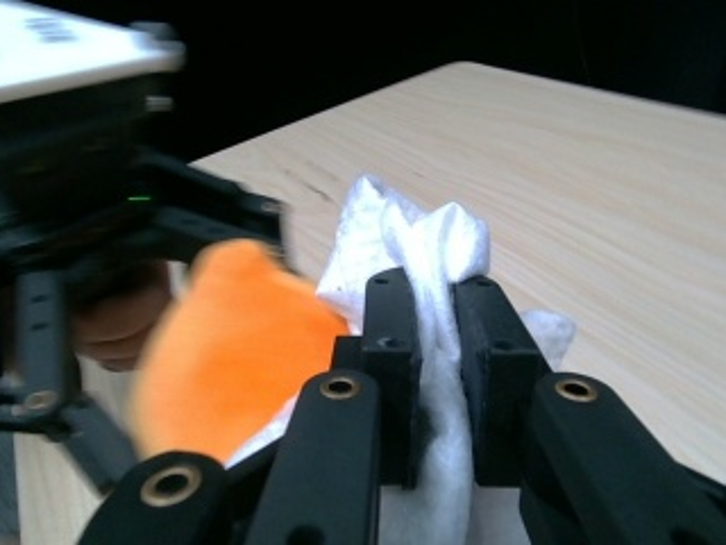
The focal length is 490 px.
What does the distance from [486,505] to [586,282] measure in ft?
0.821

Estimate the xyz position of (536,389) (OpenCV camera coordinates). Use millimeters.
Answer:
(24, 16, 68)

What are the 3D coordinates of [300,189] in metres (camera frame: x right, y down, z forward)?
(-0.057, -0.077, 0.459)

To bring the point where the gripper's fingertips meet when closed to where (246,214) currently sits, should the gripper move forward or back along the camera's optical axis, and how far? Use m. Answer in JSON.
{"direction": "forward", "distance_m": 0.078}

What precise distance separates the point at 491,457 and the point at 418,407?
15 millimetres

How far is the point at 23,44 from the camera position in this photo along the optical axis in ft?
0.455

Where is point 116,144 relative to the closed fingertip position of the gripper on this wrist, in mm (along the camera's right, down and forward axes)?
(-94, -49, 53)

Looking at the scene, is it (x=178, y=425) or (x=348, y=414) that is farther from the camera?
(x=178, y=425)

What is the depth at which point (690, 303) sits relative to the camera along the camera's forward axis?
274mm

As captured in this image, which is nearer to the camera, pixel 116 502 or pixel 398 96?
pixel 116 502

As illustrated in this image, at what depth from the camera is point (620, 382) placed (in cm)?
24.1

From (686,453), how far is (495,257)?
163 mm

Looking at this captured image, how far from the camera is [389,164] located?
18.58 inches

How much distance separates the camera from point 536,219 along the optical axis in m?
0.363

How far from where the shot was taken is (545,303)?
0.965ft

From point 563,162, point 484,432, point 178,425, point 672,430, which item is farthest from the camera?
point 563,162

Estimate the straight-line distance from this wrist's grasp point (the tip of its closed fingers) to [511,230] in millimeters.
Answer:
266

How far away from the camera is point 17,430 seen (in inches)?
5.27

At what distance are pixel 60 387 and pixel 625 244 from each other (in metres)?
0.324

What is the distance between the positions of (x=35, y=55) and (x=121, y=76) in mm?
21

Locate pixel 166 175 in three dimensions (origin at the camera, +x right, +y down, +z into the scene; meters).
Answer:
(-0.074, -0.036, 0.188)

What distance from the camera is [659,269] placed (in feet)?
0.983

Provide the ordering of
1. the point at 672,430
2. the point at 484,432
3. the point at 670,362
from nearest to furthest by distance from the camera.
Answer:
the point at 484,432, the point at 672,430, the point at 670,362

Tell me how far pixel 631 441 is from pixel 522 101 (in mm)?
552

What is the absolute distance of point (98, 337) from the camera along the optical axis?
197 mm

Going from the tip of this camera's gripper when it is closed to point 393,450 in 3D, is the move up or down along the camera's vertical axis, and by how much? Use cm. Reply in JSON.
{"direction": "down", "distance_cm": 2.2}
